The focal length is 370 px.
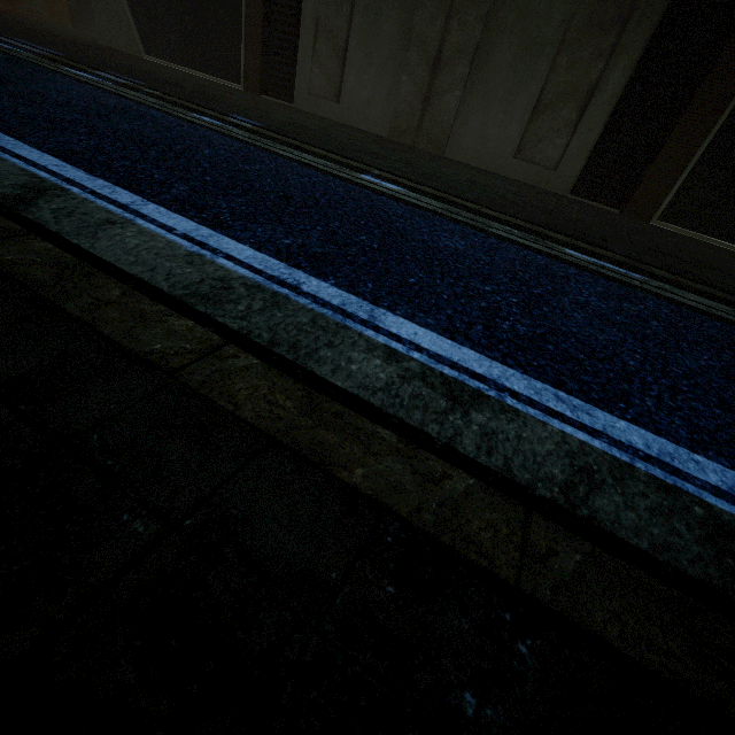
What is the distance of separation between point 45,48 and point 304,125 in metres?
5.71

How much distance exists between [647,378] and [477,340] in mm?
1055

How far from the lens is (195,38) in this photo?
427 inches

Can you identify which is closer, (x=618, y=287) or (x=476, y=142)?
(x=618, y=287)

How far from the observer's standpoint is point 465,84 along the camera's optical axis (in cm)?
834

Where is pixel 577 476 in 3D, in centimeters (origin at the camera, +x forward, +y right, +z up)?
(138, 79, -41)

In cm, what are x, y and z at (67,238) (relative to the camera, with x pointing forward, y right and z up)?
(194, -159, 68)

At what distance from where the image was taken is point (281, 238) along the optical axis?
2553mm

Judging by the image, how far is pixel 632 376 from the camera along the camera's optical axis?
212cm

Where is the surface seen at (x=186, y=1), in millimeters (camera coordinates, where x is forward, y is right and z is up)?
(10484, -5160, 10435)

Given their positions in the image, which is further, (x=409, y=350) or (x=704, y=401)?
(x=704, y=401)

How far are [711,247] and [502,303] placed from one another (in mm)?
7670

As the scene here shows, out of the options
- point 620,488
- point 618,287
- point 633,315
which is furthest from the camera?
point 618,287

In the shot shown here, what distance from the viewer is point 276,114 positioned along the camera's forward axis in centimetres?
798

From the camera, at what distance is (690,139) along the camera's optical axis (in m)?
7.16

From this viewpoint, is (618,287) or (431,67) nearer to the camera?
(618,287)

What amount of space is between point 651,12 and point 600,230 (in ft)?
15.4

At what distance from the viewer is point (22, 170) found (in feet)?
8.00

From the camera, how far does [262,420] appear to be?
120cm

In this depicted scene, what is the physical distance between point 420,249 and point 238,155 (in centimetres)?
270

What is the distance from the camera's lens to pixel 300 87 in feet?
33.1

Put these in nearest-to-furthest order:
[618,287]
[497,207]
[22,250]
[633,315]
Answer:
1. [22,250]
2. [633,315]
3. [618,287]
4. [497,207]

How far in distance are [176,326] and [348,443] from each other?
87 cm
